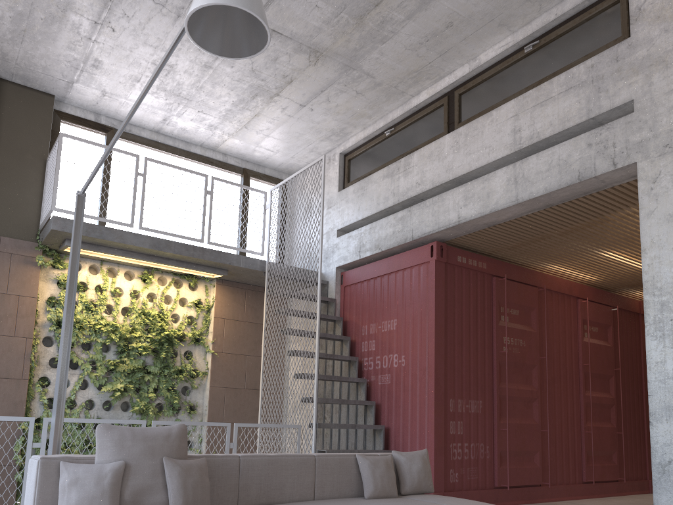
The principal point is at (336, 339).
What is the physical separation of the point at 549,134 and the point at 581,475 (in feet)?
15.8

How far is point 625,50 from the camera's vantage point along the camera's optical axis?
4973 millimetres

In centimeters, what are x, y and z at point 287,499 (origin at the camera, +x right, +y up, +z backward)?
(-35, -114, -411)

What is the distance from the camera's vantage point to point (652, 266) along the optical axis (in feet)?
15.0

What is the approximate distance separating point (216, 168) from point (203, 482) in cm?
646

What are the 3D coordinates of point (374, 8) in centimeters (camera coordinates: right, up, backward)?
(38, 329, -573)

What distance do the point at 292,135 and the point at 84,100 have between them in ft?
9.15

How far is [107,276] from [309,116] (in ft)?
11.4

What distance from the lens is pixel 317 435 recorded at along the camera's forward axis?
8180 mm

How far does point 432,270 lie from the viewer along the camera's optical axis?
22.2 feet

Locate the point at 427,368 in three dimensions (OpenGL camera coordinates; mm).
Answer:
(1058, -339, -6701)

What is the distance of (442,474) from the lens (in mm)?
6477

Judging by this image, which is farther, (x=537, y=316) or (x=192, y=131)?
(x=192, y=131)

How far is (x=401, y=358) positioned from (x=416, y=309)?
0.64 meters

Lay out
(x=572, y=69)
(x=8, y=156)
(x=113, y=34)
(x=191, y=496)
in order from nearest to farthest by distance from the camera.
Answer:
(x=191, y=496) < (x=572, y=69) < (x=113, y=34) < (x=8, y=156)

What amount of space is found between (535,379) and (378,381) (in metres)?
2.11

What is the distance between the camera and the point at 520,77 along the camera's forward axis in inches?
237

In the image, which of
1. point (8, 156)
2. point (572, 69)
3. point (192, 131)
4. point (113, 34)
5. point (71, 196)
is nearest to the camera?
point (572, 69)

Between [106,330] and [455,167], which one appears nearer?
[455,167]

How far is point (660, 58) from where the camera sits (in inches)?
186

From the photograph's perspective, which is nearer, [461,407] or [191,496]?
[191,496]

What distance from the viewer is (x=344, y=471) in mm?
4420

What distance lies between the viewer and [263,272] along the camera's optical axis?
7978 mm
